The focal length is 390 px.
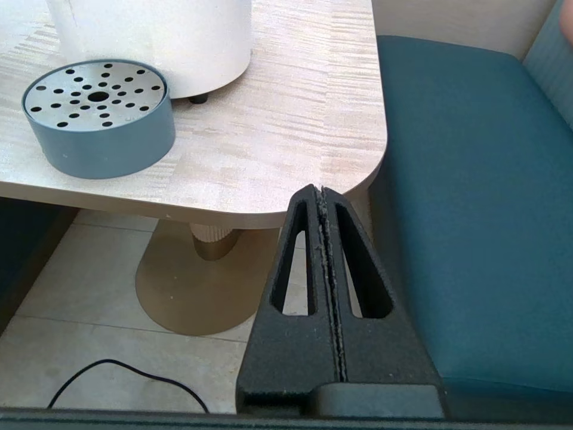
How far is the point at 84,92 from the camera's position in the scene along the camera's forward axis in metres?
0.344

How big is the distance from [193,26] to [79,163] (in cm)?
16.8

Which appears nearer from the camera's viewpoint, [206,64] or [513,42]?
[206,64]

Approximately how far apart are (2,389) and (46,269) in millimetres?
337

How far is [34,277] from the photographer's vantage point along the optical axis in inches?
40.97

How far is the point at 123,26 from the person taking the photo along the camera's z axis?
1.151ft

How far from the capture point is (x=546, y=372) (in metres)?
0.561

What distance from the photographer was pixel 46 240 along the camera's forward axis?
1.073 meters

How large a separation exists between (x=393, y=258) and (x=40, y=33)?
701 mm

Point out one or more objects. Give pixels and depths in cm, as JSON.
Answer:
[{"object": "teal bench seat", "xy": [496, 209], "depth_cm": 78.2}]

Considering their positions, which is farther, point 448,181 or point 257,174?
point 448,181

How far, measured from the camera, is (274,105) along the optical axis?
431 mm

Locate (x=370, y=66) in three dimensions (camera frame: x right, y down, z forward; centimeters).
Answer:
(11.3, -20.1, 51.6)

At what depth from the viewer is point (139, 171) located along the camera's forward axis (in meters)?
0.342

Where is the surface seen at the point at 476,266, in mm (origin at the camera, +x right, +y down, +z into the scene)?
(337, 91, 679)

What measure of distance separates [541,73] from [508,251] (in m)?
0.874

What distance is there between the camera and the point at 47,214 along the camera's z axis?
1.054 m

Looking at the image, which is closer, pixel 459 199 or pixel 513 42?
pixel 459 199
